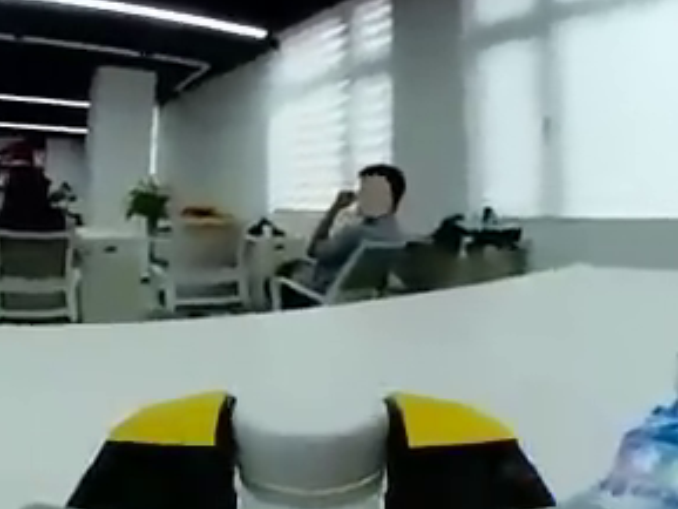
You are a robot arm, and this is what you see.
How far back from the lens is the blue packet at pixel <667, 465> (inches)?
12.3 inches

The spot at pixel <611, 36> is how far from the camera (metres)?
2.135 metres

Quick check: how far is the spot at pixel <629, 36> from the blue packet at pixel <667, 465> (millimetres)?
2463 millimetres

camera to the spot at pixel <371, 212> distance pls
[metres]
2.746 metres

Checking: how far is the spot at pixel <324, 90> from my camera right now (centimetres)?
414.1 centimetres

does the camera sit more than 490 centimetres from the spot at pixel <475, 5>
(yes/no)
no

